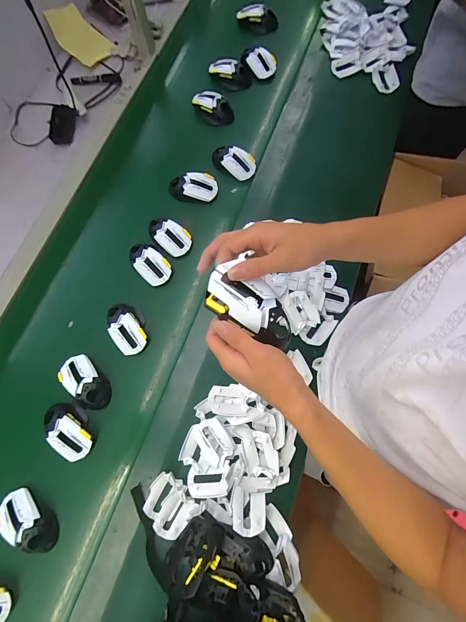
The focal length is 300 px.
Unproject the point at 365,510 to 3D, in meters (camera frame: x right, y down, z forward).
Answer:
(0.134, 0.201, 0.299)

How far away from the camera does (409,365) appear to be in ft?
0.967

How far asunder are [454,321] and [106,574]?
65.1 centimetres

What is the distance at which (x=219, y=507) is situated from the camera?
1.750 ft

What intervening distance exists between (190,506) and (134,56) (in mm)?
1150

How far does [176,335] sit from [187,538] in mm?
362

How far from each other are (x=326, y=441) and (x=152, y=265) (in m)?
0.491

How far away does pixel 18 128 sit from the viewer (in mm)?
769

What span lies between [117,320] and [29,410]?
26.9cm

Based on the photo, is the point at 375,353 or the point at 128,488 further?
the point at 128,488

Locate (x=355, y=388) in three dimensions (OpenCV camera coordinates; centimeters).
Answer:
(16.3, 10.3, 39.3)

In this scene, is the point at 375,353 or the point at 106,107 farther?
the point at 106,107

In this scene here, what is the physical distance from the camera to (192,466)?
546 mm

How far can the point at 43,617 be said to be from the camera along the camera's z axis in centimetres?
49.2

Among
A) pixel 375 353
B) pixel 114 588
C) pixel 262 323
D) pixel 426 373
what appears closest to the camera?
pixel 426 373

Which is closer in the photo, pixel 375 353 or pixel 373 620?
pixel 375 353

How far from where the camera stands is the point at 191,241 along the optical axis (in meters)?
0.664

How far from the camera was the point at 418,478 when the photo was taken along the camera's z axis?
1.106ft

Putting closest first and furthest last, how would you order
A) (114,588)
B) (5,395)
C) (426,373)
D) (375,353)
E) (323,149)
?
(426,373) < (375,353) < (114,588) < (5,395) < (323,149)

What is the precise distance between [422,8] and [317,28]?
29.3 centimetres

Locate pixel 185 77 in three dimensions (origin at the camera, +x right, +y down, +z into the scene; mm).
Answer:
(-132, -647, 821)

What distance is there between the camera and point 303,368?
1.929 ft

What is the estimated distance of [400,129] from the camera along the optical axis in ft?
2.471
